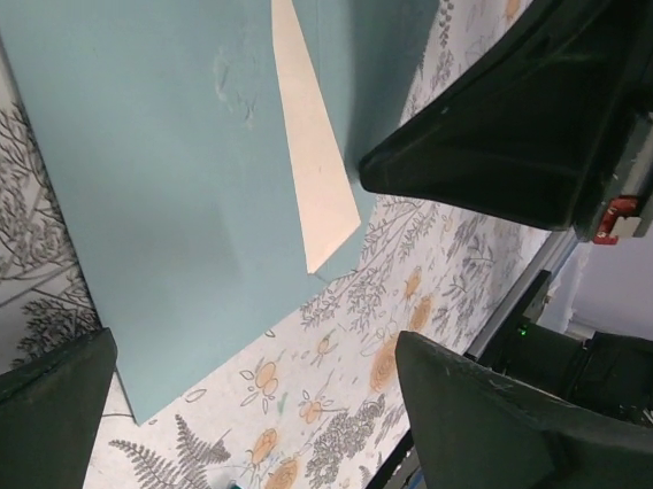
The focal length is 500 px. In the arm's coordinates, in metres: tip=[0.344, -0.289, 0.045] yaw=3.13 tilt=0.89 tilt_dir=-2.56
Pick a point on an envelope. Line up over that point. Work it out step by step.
Envelope: at (168, 194)
Where the gripper would land: (178, 306)
Gap right in the picture ≈ -0.002 m
Gap up in the picture ≈ 0.040 m
Picture right, in the arm's axes = (cos(yaw), sin(yaw)) = (cos(3.13), sin(3.13)) = (-1.000, 0.012)
Picture up, in the arm's axes = (-sin(yaw), cos(yaw)) = (-0.012, -1.000)
Move = gap right × picture right + gap up × picture up = -0.002 × (-1.000, 0.012) + 0.040 × (-0.012, -1.000) = (0.002, -0.040) m
Goal = tip + move = (0.344, -0.289) + (0.002, -0.040) = (0.346, -0.329) m
Distance to move = √(0.002² + (-0.040)²) = 0.040 m
Already lined up (within 0.02 m)? 0.040 ≥ 0.02, so no
